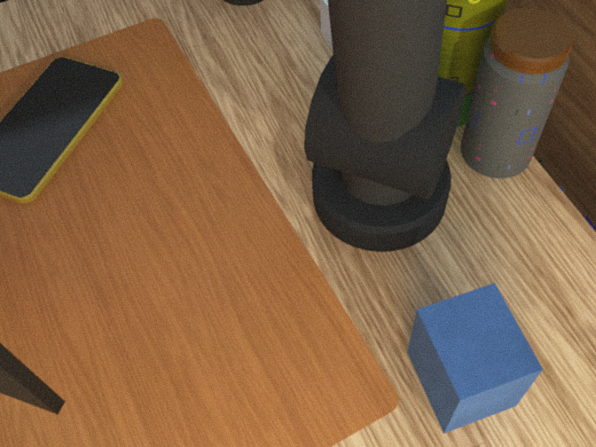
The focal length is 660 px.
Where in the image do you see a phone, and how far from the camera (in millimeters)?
[41, 130], 602 millimeters

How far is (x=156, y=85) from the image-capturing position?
0.637 metres

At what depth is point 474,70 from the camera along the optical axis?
0.535 meters

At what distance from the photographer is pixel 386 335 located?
0.487 m

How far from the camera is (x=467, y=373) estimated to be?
39.4 cm

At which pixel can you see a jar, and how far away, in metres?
[514,90], 0.467 metres

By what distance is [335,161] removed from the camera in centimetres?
46.8

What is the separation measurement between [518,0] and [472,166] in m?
0.323

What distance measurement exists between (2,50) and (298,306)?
0.415 metres

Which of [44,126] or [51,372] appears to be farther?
[44,126]

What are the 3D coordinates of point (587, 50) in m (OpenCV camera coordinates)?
(0.308, -0.185, 0.688)

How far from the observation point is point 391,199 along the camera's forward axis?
503 mm

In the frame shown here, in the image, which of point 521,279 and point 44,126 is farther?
point 44,126

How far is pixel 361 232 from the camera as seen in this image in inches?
19.82

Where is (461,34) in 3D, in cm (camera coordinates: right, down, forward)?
(12.5, -14.5, 50.0)

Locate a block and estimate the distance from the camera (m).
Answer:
[471,356], 0.399 m

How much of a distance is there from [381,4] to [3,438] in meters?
0.378

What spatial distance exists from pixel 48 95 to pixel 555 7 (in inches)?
21.04

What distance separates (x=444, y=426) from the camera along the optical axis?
0.437m

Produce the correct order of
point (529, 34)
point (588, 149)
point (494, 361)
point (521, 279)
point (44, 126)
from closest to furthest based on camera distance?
point (494, 361) → point (529, 34) → point (521, 279) → point (44, 126) → point (588, 149)
